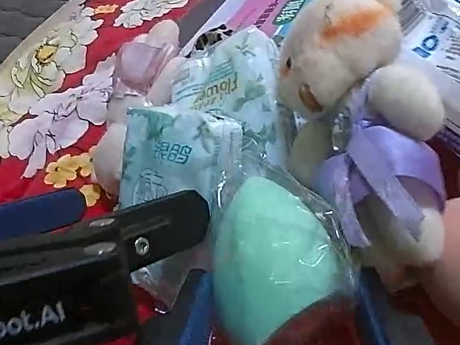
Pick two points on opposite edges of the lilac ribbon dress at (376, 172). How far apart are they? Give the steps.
Actual size ≈ 3.1 cm
Endpoints: (337, 211), (412, 138)
Size in the image = sqrt((412 - 337)^2 + (211 - 138)^2) = 105 px
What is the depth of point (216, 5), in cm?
35.2
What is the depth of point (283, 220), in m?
0.12
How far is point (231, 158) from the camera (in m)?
0.15
